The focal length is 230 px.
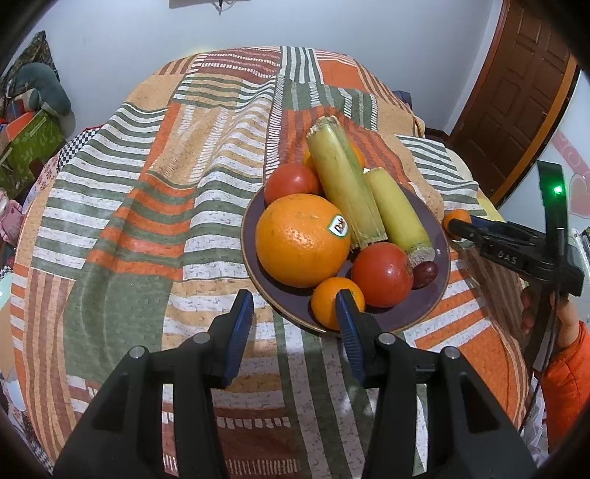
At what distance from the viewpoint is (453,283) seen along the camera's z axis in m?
0.18

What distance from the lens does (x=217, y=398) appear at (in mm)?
111

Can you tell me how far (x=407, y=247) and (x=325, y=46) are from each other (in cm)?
134.7

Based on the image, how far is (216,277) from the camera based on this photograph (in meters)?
0.17

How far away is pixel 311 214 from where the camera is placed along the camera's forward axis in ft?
0.46

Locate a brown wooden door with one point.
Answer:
(516, 88)

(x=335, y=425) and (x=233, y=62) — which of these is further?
(x=233, y=62)

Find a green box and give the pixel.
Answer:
(25, 147)

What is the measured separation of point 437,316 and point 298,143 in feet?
0.81

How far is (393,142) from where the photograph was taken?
31.6cm

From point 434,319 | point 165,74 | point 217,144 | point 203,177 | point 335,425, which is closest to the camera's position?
point 335,425

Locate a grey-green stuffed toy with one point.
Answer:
[40,88]

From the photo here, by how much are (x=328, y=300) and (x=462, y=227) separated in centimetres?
18.3

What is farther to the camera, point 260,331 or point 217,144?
point 217,144

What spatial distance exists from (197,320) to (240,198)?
0.396 ft

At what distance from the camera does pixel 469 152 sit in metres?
1.48

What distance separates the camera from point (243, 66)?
14.68 inches

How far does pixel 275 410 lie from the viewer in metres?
0.11

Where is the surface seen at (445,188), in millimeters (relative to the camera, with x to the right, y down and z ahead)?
(214, -71, 268)

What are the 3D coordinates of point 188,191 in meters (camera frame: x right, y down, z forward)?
(-0.115, -0.050, 0.221)
